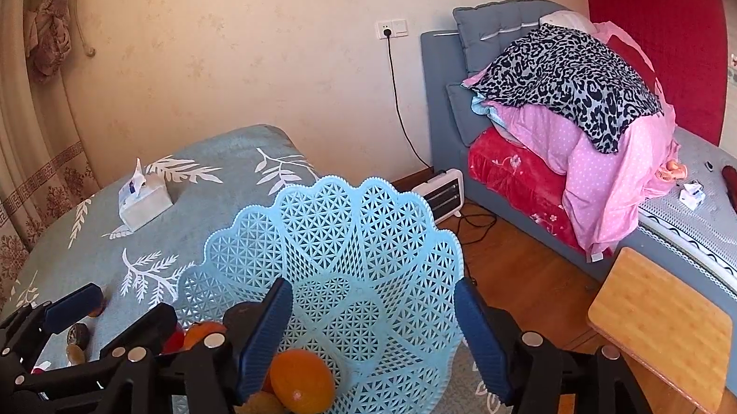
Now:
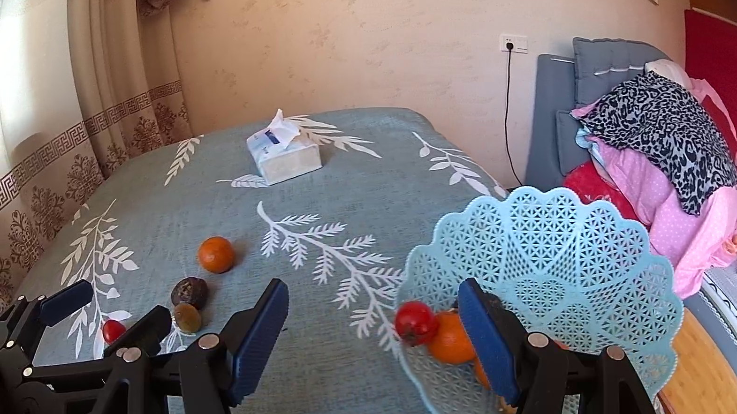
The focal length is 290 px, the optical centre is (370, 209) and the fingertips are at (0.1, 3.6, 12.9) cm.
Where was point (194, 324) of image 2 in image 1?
[79, 359]
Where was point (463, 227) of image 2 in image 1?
[235, 241]
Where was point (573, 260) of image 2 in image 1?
[358, 252]
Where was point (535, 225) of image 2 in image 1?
[311, 222]
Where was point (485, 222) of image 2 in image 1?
[257, 231]
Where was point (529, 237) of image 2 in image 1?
[308, 236]
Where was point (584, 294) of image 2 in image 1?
[374, 288]
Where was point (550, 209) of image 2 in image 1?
[322, 202]
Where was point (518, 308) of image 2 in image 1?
[295, 314]
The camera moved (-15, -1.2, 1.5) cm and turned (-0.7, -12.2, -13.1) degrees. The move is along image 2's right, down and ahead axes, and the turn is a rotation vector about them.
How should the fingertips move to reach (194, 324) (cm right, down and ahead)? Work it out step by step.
Same point in image 1: (79, 359)
Lens distortion: too large to triangulate
Depth: about 20.4 cm
Right of the camera: about -15.4 cm
Down from the camera: about 10.0 cm
Offset = (right, down, depth) - fingertips = (-15.4, 10.0, 20.4) - (0.1, 3.6, 12.9) = (-15.5, 6.4, 7.5) cm
Would closing now pinch that exact spot? no
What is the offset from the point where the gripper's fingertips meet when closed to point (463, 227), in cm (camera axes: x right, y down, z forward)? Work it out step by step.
Same point in image 1: (235, 241)
Lens distortion: too large to triangulate
Depth: about 24.0 cm
Right of the camera: about 8.0 cm
Down from the camera: about 1.5 cm
Offset = (right, down, depth) - fingertips = (8.0, 1.5, 24.0) - (0.1, 3.6, 12.9) = (7.9, -2.1, 11.1) cm
Would closing now pinch that exact spot? no
